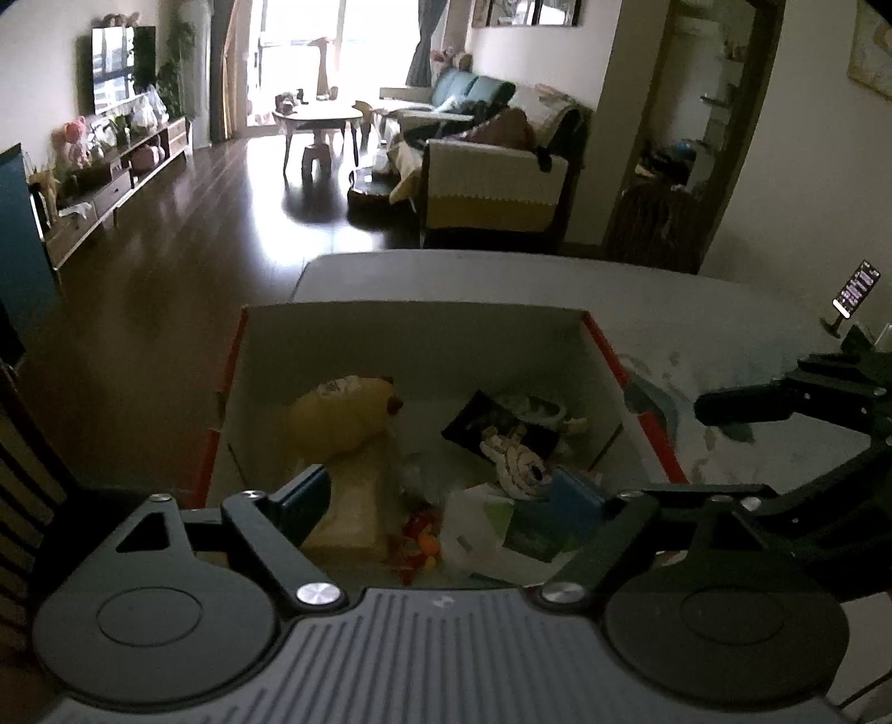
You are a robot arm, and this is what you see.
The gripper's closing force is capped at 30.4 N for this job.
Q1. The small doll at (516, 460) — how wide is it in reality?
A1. My estimate is 2.8 centimeters.

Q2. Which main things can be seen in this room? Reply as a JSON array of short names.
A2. ["box", "yellow plush toy", "table", "sofa", "round table", "television", "curtains", "phone on a stand", "gripper"]

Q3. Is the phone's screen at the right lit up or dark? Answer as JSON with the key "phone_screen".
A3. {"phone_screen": "lit up"}

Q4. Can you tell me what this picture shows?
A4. A dark gripper is in front of an open box of assorted items on a table, with a dim living room and a bright window behind it.

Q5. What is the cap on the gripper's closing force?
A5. The closing force is capped at 30.4 N.

